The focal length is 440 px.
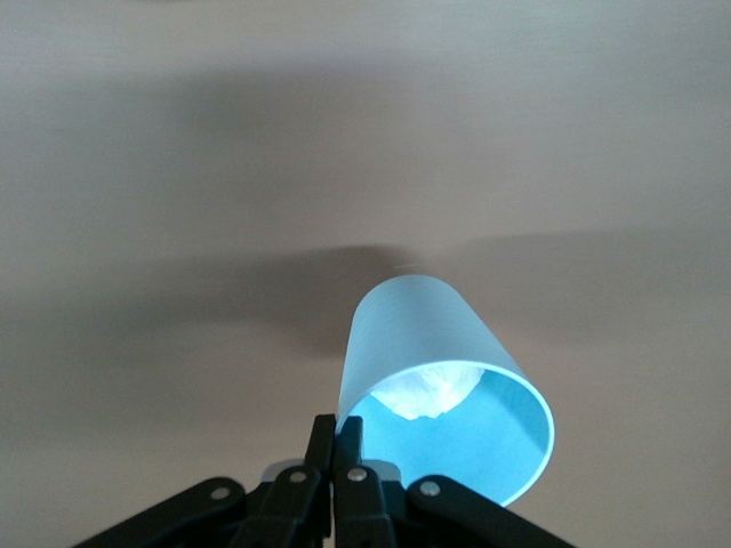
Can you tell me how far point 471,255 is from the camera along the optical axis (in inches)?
9.89

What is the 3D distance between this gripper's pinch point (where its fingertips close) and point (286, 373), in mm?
138

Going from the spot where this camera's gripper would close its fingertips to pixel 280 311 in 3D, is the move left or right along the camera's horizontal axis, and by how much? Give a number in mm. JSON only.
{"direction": "left", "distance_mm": 44}

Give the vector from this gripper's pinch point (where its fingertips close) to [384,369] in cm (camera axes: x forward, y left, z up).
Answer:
(-1.6, -1.6, 2.8)

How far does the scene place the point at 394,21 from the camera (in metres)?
0.201

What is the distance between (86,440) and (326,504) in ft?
0.971

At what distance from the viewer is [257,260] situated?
0.849 ft

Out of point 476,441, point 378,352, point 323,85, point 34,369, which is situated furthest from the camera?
point 34,369

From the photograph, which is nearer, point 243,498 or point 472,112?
point 243,498

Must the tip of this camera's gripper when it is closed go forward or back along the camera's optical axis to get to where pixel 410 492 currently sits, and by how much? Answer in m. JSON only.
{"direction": "back", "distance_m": 0.056}

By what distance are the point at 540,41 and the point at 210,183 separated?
17.9 centimetres

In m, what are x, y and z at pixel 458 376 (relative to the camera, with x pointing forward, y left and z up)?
(0.212, -0.043, -0.048)

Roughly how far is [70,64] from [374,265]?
0.604 ft

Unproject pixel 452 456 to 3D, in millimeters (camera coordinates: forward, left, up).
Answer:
(192, -37, -79)

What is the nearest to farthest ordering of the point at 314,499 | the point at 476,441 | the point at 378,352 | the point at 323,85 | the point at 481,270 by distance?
the point at 314,499 → the point at 378,352 → the point at 476,441 → the point at 323,85 → the point at 481,270

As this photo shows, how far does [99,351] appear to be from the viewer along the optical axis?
293 mm

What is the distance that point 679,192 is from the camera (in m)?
0.230

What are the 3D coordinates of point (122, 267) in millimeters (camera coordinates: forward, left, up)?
(265, 148, 5)

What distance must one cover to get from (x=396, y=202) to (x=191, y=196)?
11.3cm

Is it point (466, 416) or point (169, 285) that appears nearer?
point (466, 416)

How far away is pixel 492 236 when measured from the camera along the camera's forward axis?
0.246m

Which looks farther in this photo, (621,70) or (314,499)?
(621,70)

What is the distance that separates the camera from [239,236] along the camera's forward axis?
25.3 cm

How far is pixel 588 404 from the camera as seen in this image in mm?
295

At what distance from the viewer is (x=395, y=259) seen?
0.254 m

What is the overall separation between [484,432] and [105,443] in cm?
29.2

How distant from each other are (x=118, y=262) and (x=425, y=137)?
193mm
